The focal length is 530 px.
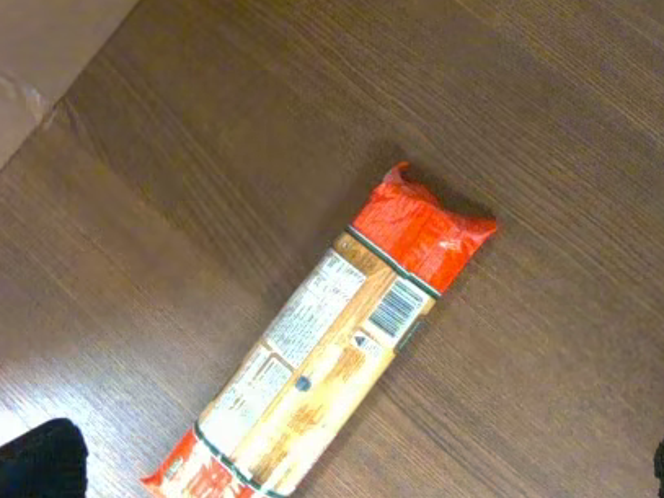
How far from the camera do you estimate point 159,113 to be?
0.456m

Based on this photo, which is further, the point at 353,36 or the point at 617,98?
the point at 353,36

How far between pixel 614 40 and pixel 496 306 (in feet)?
0.719

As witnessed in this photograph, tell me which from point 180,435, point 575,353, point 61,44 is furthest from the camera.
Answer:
point 61,44

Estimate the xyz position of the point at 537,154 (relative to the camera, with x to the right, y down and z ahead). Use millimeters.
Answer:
(153, -70, 380)

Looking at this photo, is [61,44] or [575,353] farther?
[61,44]

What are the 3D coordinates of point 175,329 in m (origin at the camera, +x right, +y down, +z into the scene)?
(-0.121, 0.063, 0.428)

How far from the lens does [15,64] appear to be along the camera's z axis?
1.427ft

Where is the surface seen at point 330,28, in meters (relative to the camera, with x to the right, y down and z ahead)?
(0.000, -0.177, 0.431)

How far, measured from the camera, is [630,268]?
1.164 ft

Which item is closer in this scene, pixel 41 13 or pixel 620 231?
pixel 620 231

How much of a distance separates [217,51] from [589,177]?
0.312 metres

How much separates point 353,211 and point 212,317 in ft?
0.447

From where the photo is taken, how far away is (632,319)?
1.150 feet

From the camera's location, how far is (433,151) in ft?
1.308

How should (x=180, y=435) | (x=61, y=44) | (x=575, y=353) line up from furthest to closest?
(x=61, y=44)
(x=180, y=435)
(x=575, y=353)

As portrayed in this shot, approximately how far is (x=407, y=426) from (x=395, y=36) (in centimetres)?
29.9

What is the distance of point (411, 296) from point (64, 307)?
0.937 feet

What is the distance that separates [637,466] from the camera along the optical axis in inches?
13.29

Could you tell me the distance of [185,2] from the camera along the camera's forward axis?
464 mm

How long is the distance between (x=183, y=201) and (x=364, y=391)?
20.9cm

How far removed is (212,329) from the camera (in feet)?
1.381

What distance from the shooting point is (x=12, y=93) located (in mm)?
447
